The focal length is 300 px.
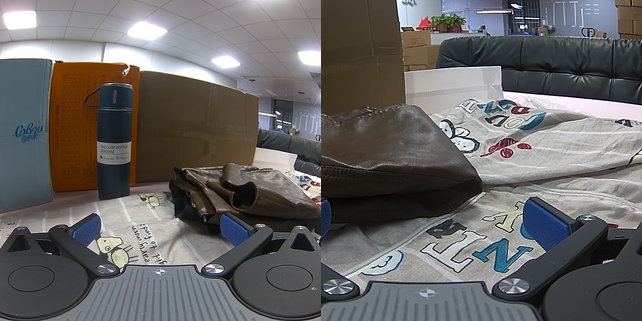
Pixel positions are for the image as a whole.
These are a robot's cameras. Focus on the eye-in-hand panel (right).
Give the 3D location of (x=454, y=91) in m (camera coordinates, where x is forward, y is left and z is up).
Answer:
(0.633, 0.058, 0.149)

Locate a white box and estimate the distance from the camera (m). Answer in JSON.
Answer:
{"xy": [455, 92], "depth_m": 0.634}

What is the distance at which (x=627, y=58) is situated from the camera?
1297 millimetres

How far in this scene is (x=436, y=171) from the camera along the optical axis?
23.7 cm

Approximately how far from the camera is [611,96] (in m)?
1.365

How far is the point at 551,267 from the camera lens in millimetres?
68

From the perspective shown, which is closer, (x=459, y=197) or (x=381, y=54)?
(x=459, y=197)

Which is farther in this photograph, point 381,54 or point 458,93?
point 458,93

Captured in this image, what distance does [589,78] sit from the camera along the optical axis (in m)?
1.426

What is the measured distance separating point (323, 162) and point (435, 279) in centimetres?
11.5

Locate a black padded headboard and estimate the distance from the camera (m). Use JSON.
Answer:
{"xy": [594, 69], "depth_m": 1.415}

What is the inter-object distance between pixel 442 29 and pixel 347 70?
3224 millimetres

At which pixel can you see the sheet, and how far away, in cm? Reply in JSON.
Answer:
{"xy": [556, 173], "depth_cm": 29.4}

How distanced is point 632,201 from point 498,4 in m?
6.105

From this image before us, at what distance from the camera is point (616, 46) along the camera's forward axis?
1.332m

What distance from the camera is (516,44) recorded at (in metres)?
1.648

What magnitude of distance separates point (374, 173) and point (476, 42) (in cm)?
175.3

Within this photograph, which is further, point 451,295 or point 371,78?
point 371,78

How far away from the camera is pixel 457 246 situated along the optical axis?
0.213m

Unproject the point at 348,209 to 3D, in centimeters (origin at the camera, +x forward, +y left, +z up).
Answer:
(21.3, 10.1, -4.0)
